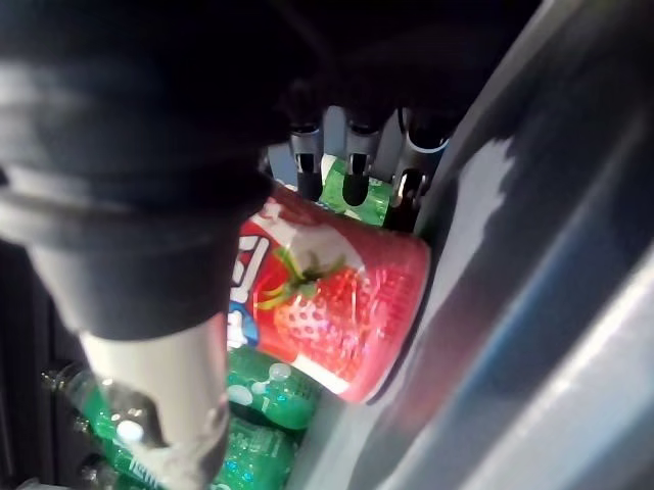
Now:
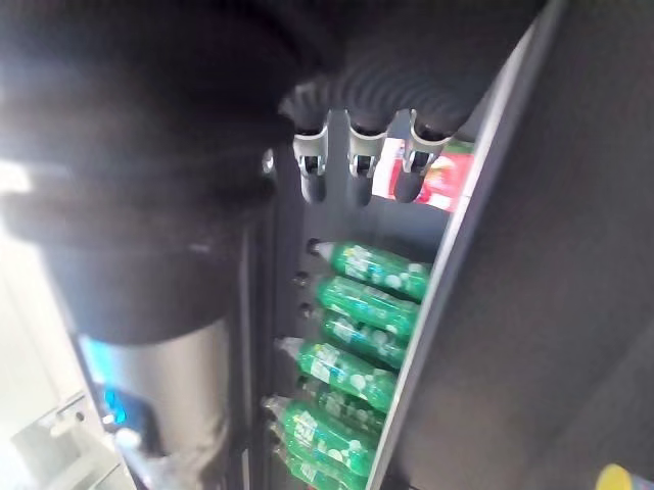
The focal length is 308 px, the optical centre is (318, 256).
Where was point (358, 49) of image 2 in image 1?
on the gripper
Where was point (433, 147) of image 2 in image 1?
moved
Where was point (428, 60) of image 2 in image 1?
on the gripper
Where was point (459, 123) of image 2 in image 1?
on the gripper
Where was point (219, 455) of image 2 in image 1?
on the gripper
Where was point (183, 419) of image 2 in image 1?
on the gripper
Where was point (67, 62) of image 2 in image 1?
on the gripper
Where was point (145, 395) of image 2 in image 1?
on the gripper
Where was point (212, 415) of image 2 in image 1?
on the gripper
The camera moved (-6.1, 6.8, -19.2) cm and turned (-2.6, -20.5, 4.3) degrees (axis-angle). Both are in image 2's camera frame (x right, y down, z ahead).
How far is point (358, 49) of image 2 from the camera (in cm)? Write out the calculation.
Match in image 1: it moves with the camera, so can't triangulate
Estimated depth ~ 6.4 cm
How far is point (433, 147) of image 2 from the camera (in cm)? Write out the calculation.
Match in image 1: it moved, so can't triangulate
Estimated depth ~ 13.2 cm
